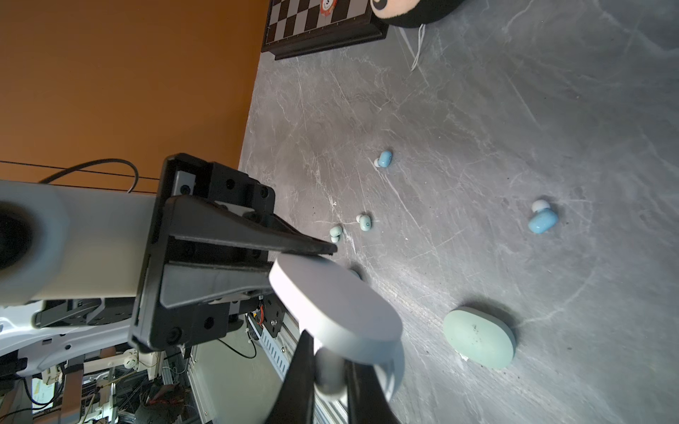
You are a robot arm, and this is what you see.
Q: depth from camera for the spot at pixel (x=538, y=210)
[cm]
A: 20.9 cm.
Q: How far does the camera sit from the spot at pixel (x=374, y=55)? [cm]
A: Close to 35.9 cm.
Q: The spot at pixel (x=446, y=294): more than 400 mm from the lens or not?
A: no
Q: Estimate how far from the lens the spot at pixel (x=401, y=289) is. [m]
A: It's about 0.305 m away.
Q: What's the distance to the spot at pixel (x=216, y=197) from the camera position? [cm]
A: Maybe 15.3 cm.
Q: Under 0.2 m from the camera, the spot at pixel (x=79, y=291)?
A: yes
